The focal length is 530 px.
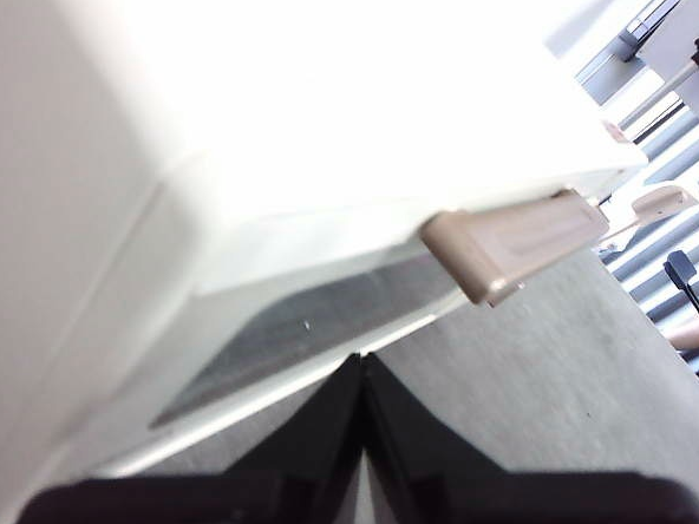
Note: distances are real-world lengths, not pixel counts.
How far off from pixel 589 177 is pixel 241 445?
22.8 cm

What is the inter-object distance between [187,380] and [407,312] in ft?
0.646

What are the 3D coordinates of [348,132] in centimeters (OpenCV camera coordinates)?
(0.0, -3.0, 12.3)

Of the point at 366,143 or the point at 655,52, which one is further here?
the point at 655,52

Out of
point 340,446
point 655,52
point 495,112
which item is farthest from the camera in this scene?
point 655,52

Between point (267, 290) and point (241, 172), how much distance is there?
0.140 ft

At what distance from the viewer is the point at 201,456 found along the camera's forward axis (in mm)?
279

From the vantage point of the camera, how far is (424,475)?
7.3 cm

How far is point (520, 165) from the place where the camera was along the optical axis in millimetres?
184

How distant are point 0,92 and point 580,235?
0.193 m

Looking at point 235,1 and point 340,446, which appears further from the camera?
point 235,1

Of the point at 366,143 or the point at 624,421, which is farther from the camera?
the point at 624,421

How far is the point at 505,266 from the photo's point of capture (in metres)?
0.150

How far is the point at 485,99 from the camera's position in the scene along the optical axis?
0.199 meters

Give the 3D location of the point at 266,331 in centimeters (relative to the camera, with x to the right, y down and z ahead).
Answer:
(-3.2, 2.7, 20.6)

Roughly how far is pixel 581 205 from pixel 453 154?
0.114 metres

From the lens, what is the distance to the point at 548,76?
296mm

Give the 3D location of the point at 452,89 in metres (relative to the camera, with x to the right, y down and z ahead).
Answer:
(0.035, -0.059, 0.183)

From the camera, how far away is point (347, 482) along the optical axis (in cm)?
10.0

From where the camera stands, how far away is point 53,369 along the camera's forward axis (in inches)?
4.87

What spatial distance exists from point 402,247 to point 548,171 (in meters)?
0.078

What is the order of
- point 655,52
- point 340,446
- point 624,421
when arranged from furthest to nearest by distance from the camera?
point 655,52 > point 624,421 > point 340,446

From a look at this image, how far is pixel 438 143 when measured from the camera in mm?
151
